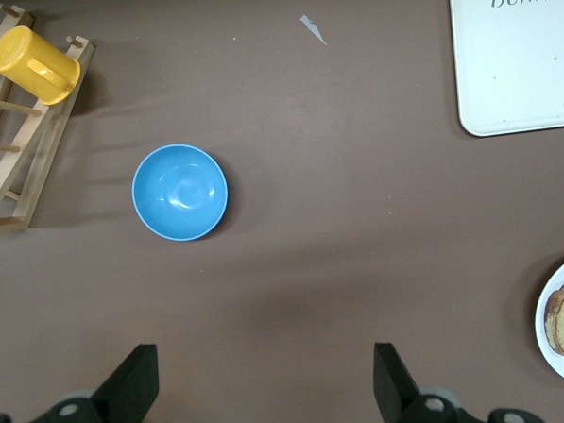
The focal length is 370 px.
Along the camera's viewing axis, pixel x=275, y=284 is 0.57 m out.
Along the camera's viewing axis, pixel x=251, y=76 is 0.54 m out.
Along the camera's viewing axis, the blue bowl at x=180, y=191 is 0.55 m out.
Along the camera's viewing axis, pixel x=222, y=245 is 0.57 m out.
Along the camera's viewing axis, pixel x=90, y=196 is 0.58 m out.
